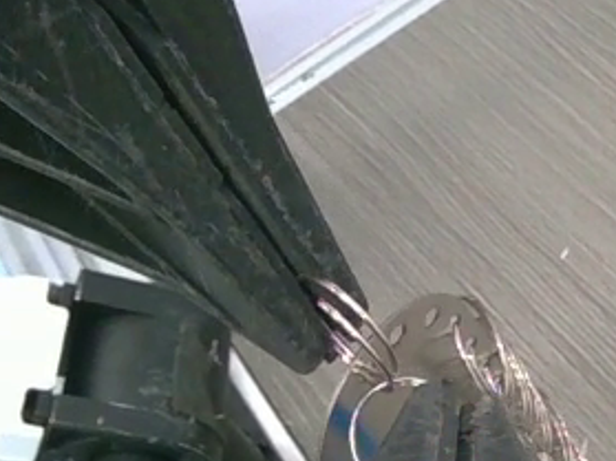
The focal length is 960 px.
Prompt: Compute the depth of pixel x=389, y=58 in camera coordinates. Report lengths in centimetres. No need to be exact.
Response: 63 centimetres

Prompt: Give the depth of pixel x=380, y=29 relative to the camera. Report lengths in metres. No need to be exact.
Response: 0.67 metres

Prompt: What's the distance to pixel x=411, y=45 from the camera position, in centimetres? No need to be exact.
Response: 63 centimetres

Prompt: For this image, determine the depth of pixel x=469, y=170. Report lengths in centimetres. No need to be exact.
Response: 55 centimetres

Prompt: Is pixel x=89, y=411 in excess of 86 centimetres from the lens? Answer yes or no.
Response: no

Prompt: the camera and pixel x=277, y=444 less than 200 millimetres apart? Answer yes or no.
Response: no

